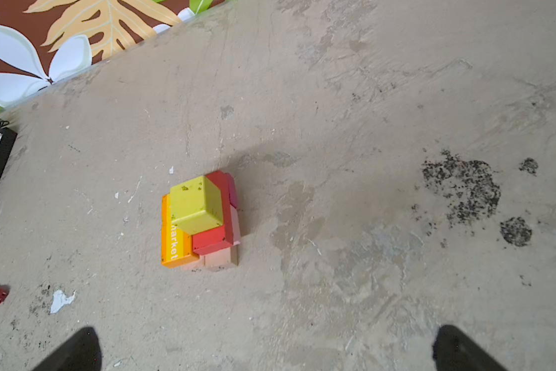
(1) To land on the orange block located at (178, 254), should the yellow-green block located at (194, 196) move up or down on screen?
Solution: down
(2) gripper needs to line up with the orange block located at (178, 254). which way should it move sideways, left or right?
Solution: left
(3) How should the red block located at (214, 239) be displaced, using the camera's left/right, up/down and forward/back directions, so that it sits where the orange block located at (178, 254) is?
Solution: left 30 mm, down 12 mm, forward 6 mm
